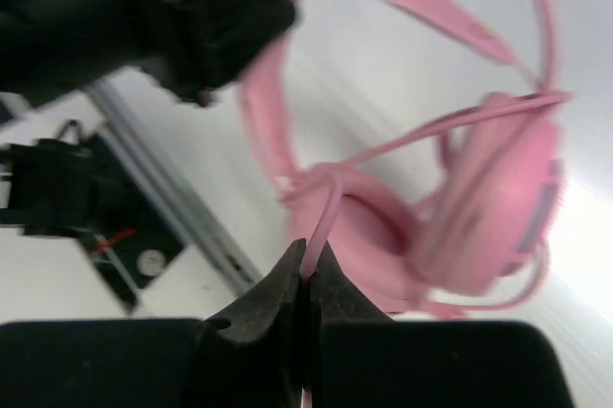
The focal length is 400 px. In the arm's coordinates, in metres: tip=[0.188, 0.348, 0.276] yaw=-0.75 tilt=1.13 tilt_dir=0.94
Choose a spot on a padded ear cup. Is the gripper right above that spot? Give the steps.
Padded ear cup: at (365, 249)
Where the gripper would land: (348, 260)
Error right in the image ≈ 0.008 m
Error up in the image ≈ 0.006 m
Image right, in the arm's axes = (cos(yaw), sin(yaw)) = (cos(-0.75), sin(-0.75)) = (0.732, -0.682)
Image up, in the arm's axes = (-sin(yaw), cos(yaw)) = (0.682, 0.732)
Move = error right × image right + error up × image up = 0.008 × (0.732, -0.682) + 0.006 × (0.682, 0.732) = (0.010, -0.001) m
Target = tip + move = (0.188, 0.348) + (0.010, -0.001) = (0.198, 0.347) m
Length of the move = √(0.010² + (-0.001)²) = 0.010 m
Lined up (within 0.02 m)? 0.010 < 0.02, so yes
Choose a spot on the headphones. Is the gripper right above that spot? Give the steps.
Headphones: at (492, 206)
Where the gripper would land: (348, 260)
Error right in the image ≈ 0.074 m
Error up in the image ≈ 0.024 m
Image right, in the arm's axes = (cos(yaw), sin(yaw)) = (cos(-0.75), sin(-0.75)) = (0.732, -0.682)
Image up, in the arm's axes = (-sin(yaw), cos(yaw)) = (0.682, 0.732)
Move = error right × image right + error up × image up = 0.074 × (0.732, -0.682) + 0.024 × (0.682, 0.732) = (0.071, -0.033) m
Target = tip + move = (0.188, 0.348) + (0.071, -0.033) = (0.259, 0.315) m
Length of the move = √(0.071² + (-0.033)²) = 0.078 m
Lined up (within 0.02 m)? 0.078 ≥ 0.02, so no
